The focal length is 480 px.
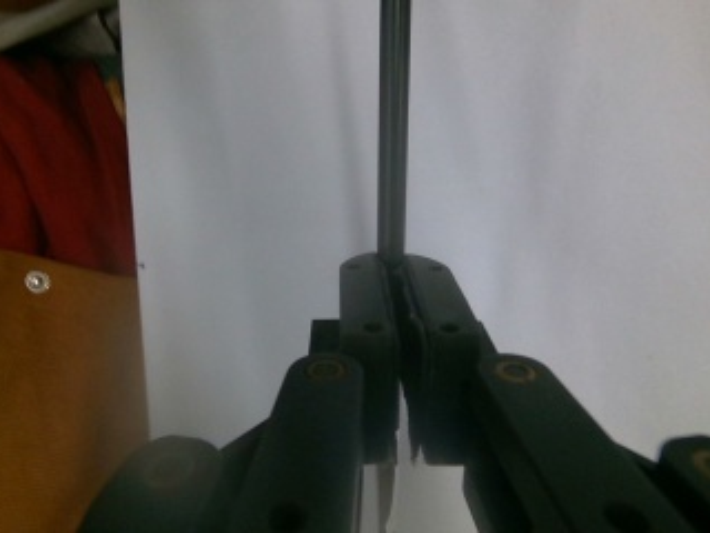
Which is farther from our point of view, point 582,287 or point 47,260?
point 47,260

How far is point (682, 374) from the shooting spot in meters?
0.157

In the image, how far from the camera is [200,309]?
18.3 centimetres

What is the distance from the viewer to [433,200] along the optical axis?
171 millimetres

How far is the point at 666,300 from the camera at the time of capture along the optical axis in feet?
0.520

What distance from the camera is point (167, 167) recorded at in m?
0.186

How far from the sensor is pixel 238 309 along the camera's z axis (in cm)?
18.1

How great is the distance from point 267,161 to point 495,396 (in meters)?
0.141

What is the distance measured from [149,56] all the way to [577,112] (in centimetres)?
16.2

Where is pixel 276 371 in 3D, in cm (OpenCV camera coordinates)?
(-2.9, 3.9, 17.8)

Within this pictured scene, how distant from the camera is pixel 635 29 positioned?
16.2 centimetres

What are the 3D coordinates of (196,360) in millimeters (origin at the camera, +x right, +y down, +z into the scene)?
(-61, 36, 183)

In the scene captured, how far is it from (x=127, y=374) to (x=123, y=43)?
150mm

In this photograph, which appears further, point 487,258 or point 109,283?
point 109,283

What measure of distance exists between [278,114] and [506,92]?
83 millimetres

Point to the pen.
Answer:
[391,123]

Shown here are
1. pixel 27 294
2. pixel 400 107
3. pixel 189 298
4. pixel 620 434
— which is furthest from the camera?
pixel 27 294

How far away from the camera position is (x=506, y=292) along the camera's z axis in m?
0.166
